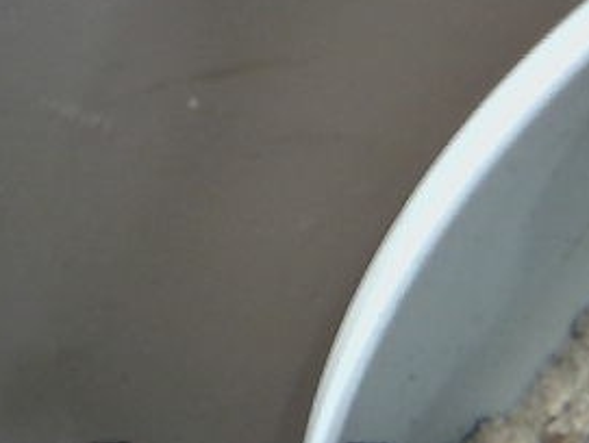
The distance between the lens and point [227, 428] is 16.5 cm.
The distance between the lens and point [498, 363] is 16.5 cm.
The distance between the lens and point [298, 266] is 15.5 cm.
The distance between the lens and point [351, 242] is 15.6 cm.
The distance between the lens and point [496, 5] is 14.6 cm.
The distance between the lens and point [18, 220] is 13.8 cm.
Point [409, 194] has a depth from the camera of 15.6 cm.
